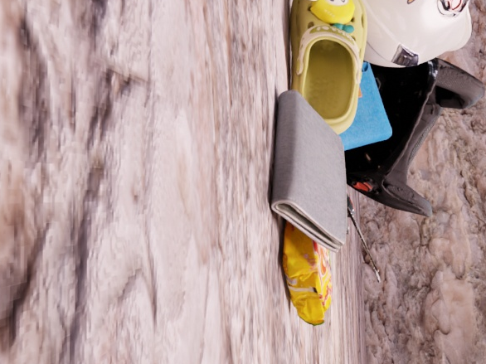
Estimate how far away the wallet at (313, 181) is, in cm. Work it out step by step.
Endpoints: (287, 90), (335, 252)
Actual size ≈ 16.1 cm
Size in the image = √((335 − 287)² + (252 − 90)²) = 169 px
Focal length ≈ 760 px
Depth = focal length × actual size ÷ size in the image = 760 × 16.1 ÷ 169 = 72.4 cm
